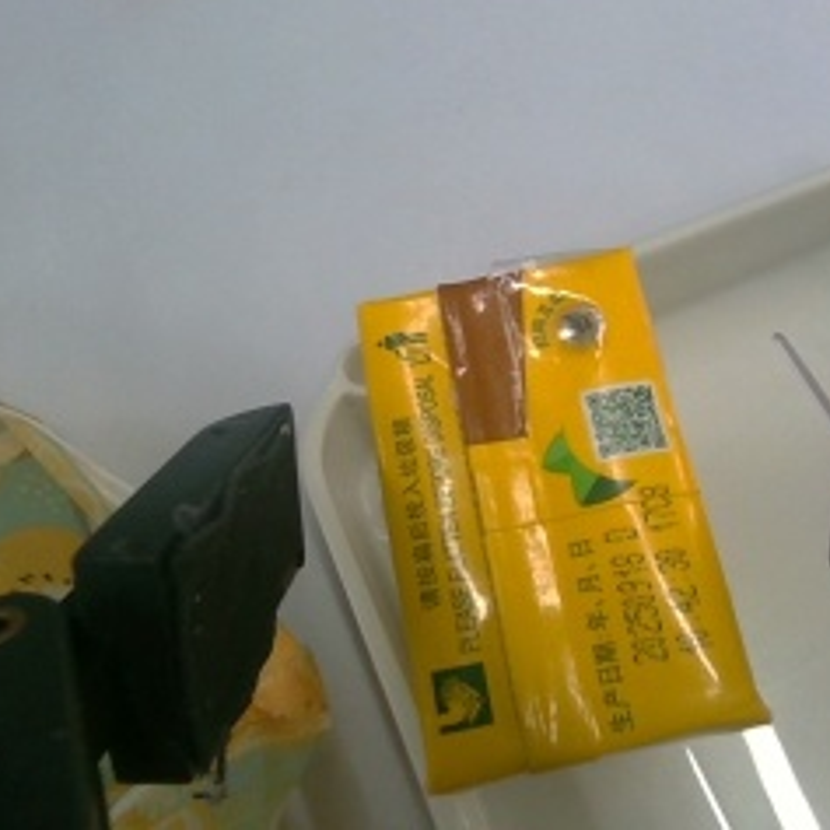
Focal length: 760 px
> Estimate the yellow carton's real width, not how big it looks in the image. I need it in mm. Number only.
38
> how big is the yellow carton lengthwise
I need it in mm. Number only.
60
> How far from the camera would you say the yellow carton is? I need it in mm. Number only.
88
